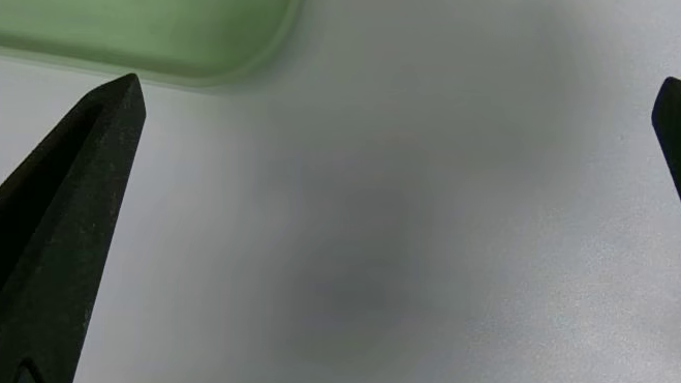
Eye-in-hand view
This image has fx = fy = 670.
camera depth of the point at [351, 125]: 218 millimetres
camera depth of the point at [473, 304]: 216 millimetres
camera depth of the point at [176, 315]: 243 millimetres
